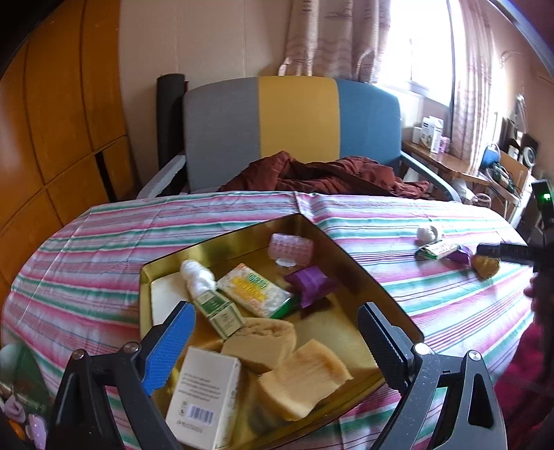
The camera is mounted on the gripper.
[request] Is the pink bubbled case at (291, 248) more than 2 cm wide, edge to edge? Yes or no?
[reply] yes
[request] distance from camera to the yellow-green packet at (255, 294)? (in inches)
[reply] 10.6 in or so.
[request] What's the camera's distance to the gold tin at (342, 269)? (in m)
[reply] It's roughly 0.293 m from the lens.
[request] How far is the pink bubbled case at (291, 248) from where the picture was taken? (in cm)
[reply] Depth: 32.1 cm.
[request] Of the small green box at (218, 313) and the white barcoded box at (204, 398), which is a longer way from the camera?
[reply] The small green box is deeper.
